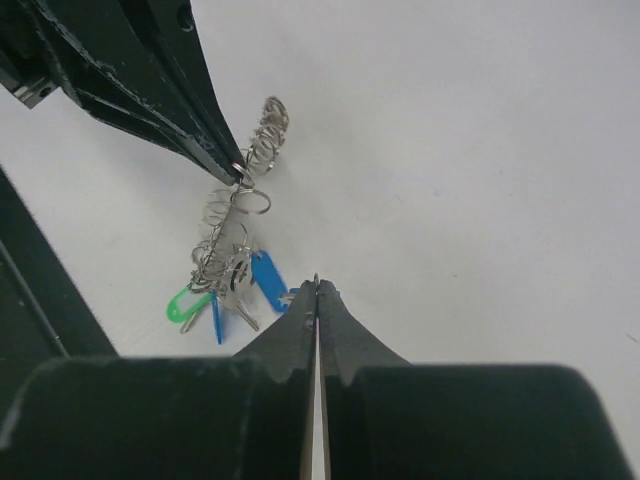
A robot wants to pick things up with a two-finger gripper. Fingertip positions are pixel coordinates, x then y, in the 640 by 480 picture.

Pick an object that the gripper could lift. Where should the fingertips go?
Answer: [[206, 312], [239, 205]]

